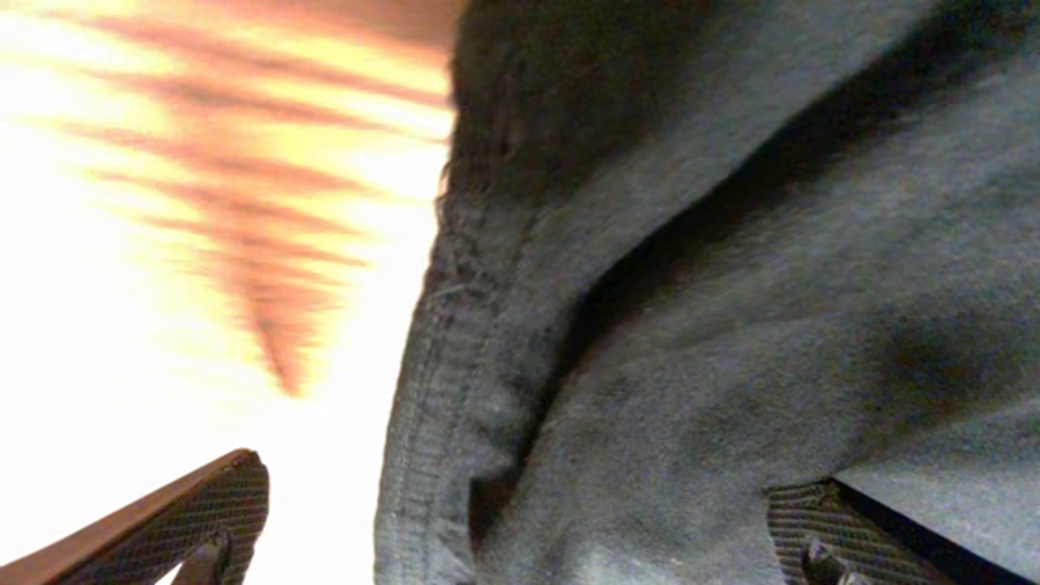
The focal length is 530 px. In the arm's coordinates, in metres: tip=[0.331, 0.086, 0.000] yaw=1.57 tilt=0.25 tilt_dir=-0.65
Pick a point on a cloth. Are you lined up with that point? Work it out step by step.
Cloth: pixel (727, 322)
Where the gripper would land: (523, 448)
Error right in the image ≈ 0.030 m
Error up in the image ≈ 0.035 m
Image right, in the arm's axes = (cos(yaw), sin(yaw)) = (cos(1.57), sin(1.57)) = (0.001, 1.000)
Image up, in the arm's axes = (-sin(yaw), cos(yaw)) = (-1.000, 0.001)
Move = error right × image right + error up × image up = 0.030 × (0.001, 1.000) + 0.035 × (-1.000, 0.001) = (-0.035, 0.030) m
New position = tip + move = (0.331, 0.086) + (-0.035, 0.030) = (0.296, 0.116) m
Length of the move = √((-0.035)² + 0.030²) = 0.046 m
Lined up (within 0.02 m)? 0.046 ≥ 0.02, so no
